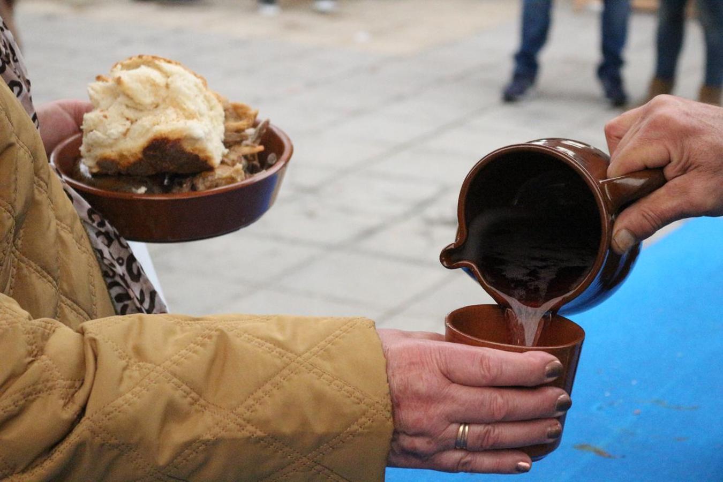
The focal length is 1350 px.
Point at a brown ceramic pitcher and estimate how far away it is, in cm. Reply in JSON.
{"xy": [547, 208], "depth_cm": 84.2}
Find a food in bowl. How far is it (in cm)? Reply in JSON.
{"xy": [166, 132], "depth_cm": 92.1}
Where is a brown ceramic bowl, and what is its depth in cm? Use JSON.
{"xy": [186, 204], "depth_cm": 92.7}
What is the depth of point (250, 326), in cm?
74.9
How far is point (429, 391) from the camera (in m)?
0.732
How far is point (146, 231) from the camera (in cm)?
94.0
